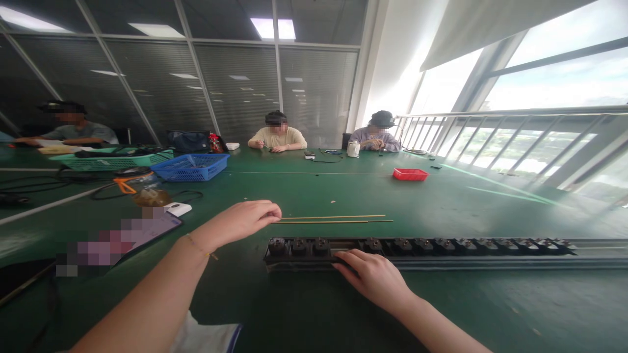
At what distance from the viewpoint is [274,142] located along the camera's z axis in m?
1.684

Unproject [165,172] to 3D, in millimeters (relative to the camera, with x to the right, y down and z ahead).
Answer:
(-697, -42, 726)

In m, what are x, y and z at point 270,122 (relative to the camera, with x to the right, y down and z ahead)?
(-0.394, -0.695, 1.422)

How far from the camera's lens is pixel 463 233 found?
0.939m

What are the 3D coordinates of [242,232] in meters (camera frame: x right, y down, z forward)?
(-0.101, 0.101, 0.218)

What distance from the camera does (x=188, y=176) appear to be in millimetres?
714

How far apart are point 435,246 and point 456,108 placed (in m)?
1.844

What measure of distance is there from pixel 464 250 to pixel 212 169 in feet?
5.026

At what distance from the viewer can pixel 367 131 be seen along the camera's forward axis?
5.171ft

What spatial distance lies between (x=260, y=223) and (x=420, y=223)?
1.022 meters

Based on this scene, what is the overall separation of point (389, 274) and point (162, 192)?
2.197ft

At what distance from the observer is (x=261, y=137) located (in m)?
1.640

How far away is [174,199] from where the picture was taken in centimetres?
54.2

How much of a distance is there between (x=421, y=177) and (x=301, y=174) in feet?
2.072

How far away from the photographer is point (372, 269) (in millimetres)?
232

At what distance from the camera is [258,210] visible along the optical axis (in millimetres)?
243

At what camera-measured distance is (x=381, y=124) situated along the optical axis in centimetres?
138.3
